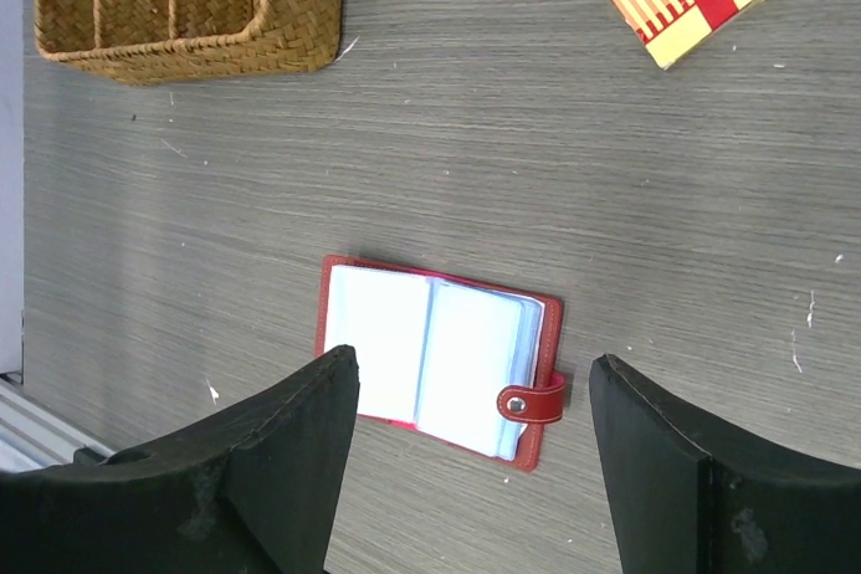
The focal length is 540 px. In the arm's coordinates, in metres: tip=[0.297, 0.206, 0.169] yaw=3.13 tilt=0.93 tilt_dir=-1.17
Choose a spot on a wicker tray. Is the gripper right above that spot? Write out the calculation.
Wicker tray: at (259, 36)
Spot straight below the gripper: (618, 318)
Offset right in the image ~ -0.195 m
Offset up in the image ~ 0.161 m
Image right, in the arm's axes = (cos(yaw), sin(yaw)) = (cos(3.13), sin(3.13)) = (-1.000, 0.012)
Image up, in the arm's axes = (-sin(yaw), cos(yaw)) = (-0.012, -1.000)
Move = offset right * image right + offset up * image up = -0.195 * (-1.000, 0.012) + 0.161 * (-0.012, -1.000) = (0.193, -0.163) m
New position = tip + move = (0.297, 0.206) + (0.193, -0.163) = (0.490, 0.043) m
Length of the move = sqrt(0.193**2 + (-0.163)**2) = 0.253 m
Lined up (within 0.02 m)? 0.253 >= 0.02, so no
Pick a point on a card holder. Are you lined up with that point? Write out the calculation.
Card holder: at (526, 404)
Spot straight below the gripper: (618, 318)
Offset right in the image ~ -0.039 m
Offset up in the image ~ -0.044 m
Image right, in the arm's axes = (cos(yaw), sin(yaw)) = (cos(3.13), sin(3.13)) = (-1.000, 0.012)
Image up, in the arm's axes = (-sin(yaw), cos(yaw)) = (-0.012, -1.000)
Move = offset right * image right + offset up * image up = -0.039 * (-1.000, 0.012) + (-0.044) * (-0.012, -1.000) = (0.040, 0.044) m
New position = tip + move = (0.297, 0.206) + (0.040, 0.044) = (0.337, 0.250) m
Length of the move = sqrt(0.040**2 + 0.044**2) = 0.059 m
Lined up (within 0.02 m)? 0.059 >= 0.02, so no
